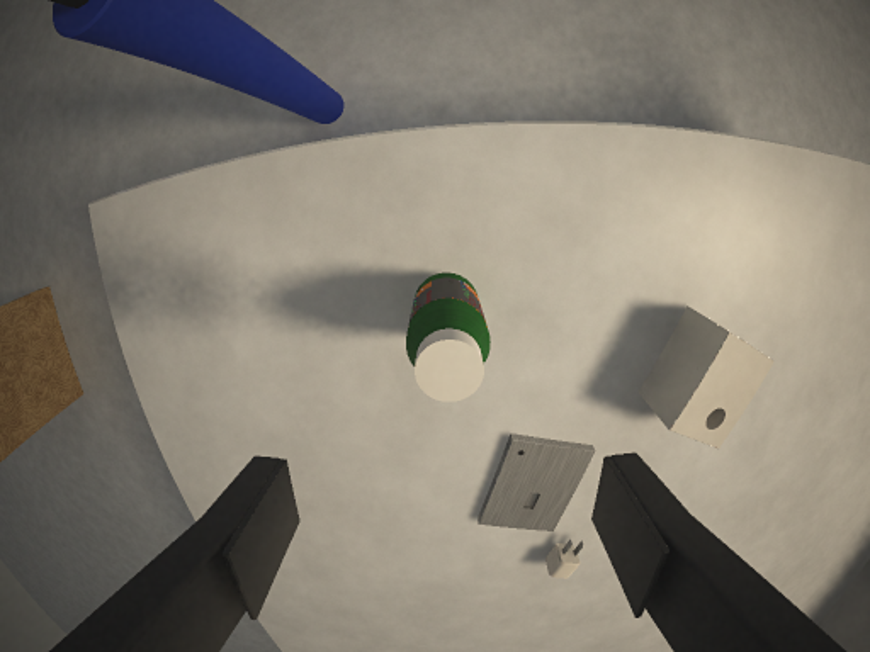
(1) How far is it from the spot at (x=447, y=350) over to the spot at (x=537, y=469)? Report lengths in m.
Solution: 0.184
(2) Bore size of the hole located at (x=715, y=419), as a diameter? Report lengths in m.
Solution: 0.018
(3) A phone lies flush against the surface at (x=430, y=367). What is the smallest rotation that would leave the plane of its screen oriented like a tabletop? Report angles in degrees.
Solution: 0
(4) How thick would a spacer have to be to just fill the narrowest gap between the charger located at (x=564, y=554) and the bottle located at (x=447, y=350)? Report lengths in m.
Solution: 0.227
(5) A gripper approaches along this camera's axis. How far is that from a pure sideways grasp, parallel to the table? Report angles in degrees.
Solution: 70
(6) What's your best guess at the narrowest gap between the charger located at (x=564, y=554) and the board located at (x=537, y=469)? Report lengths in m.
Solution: 0.020
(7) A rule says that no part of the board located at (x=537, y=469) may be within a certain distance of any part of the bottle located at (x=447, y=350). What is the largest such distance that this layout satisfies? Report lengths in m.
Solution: 0.092
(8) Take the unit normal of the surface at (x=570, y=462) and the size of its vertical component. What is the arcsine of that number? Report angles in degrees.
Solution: 90
